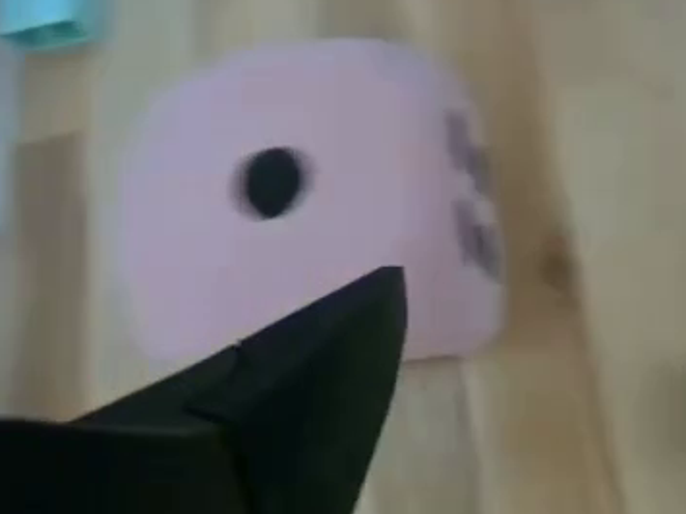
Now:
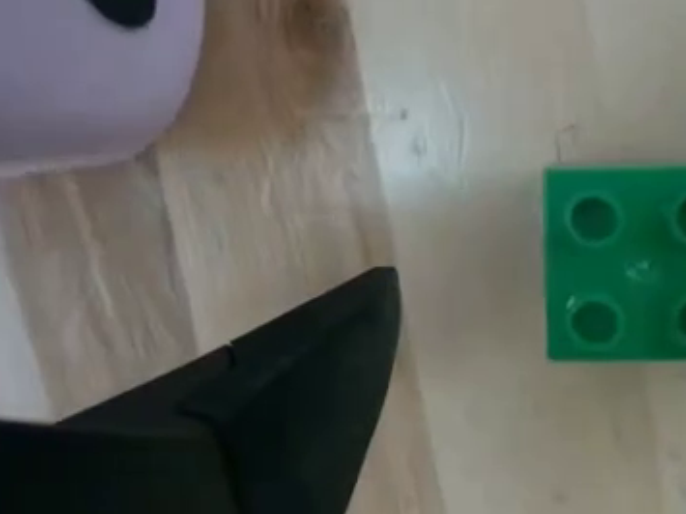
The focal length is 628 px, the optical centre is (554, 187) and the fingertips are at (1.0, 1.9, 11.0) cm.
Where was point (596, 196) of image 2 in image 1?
out of view
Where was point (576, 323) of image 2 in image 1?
out of view
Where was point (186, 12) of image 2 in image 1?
[505, 273]
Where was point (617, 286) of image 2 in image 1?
out of view
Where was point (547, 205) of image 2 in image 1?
out of view
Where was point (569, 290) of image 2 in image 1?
out of view
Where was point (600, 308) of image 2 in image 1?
out of view
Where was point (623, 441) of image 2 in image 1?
out of view
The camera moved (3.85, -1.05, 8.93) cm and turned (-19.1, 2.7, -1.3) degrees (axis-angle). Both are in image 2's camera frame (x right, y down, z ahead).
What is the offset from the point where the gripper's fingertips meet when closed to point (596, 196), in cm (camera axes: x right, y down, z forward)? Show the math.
Same point in image 1: out of view, so can't triangulate
Depth by eye ≈ 9.6 cm
Right of the camera = (x - centre x) · depth / focal length = (596 - 554) · 9.6 / 628 = 0.6 cm
Down from the camera = (y - centre y) · depth / focal length = (196 - 187) · 9.6 / 628 = 0.1 cm
Offset = (right, down, depth) - fingertips = (0.6, 0.1, 9.6) - (1.0, 1.9, 11.0) = (-0.4, -1.8, -1.4) cm
Between the fingers? no
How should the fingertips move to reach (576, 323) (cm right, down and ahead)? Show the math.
Same point in image 1: out of view, so can't triangulate
Depth by eye ≈ 9.8 cm
Right of the camera = (x - centre x) · depth / focal length = (576 - 554) · 9.8 / 628 = 0.3 cm
Down from the camera = (y - centre y) · depth / focal length = (323 - 187) · 9.8 / 628 = 2.1 cm
Offset = (right, down, depth) - fingertips = (0.3, 2.1, 9.8) - (1.0, 1.9, 11.0) = (-0.7, 0.2, -1.2) cm
Between the fingers? yes
